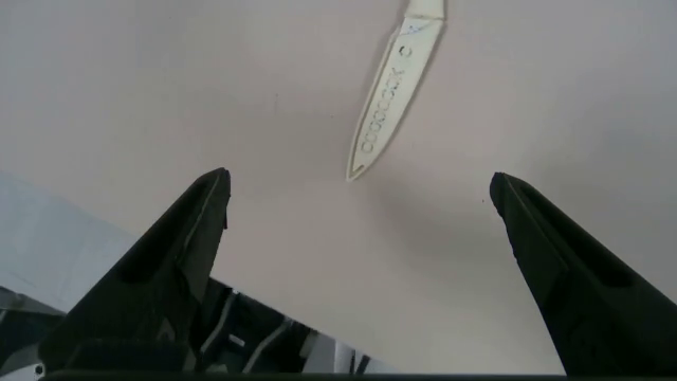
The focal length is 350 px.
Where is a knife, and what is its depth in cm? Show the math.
Location: (394, 95)
Opposite edges: (373, 80), (412, 97)
Span in pixels = √((412 - 373)² + (97 - 80)²) = 43 px
Physical span ≈ 2.6 cm
Distance = focal length · physical span / span in pixels = 350 · 2.6 / 43 = 21.2 cm
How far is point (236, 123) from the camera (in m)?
0.23
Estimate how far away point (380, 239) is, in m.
0.22
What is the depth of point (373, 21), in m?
0.21
